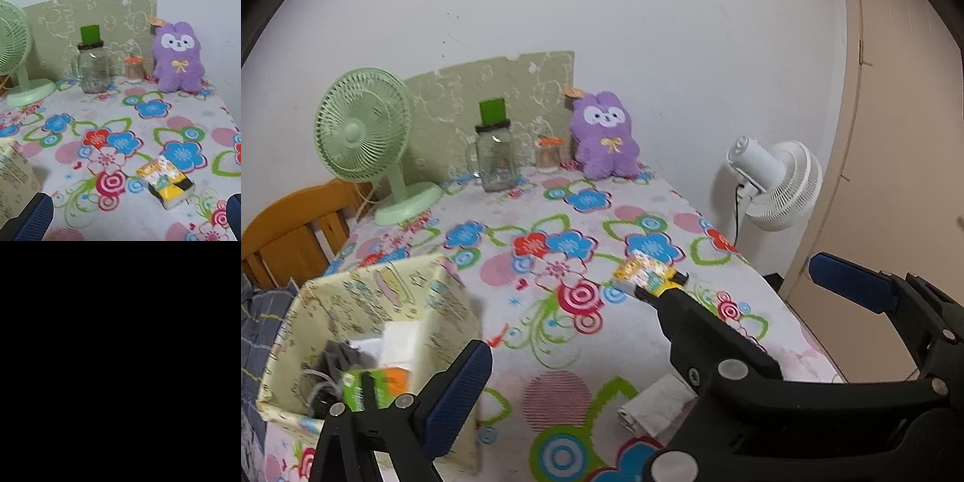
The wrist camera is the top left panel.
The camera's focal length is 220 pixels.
1. Identify the one closer to the camera: the tabletop at x=105, y=110 or the tissue pack at x=165, y=180. Answer in JSON.
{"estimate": "tissue pack"}
2. i wonder if the tissue pack at x=165, y=180 is wider than 10 centimetres
Answer in JSON.
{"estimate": false}
